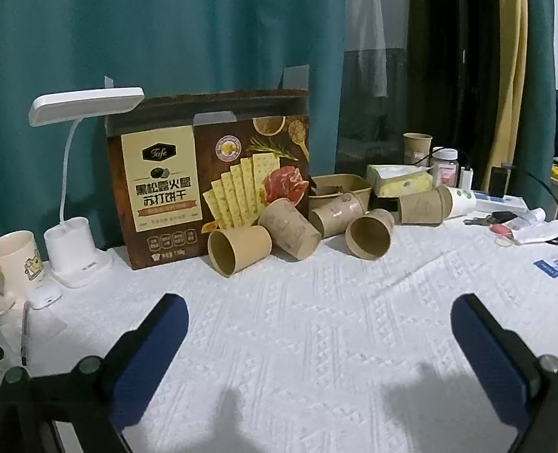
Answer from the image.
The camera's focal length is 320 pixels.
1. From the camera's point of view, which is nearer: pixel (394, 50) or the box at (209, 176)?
The box at (209, 176).
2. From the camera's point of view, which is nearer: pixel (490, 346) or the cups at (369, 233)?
Pixel (490, 346).
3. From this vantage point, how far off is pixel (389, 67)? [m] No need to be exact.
Approx. 1.27 m.
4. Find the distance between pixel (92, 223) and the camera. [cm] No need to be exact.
Approx. 53 cm.
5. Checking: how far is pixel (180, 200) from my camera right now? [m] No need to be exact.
Approx. 0.47 m.
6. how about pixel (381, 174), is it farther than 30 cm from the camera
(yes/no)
Yes.
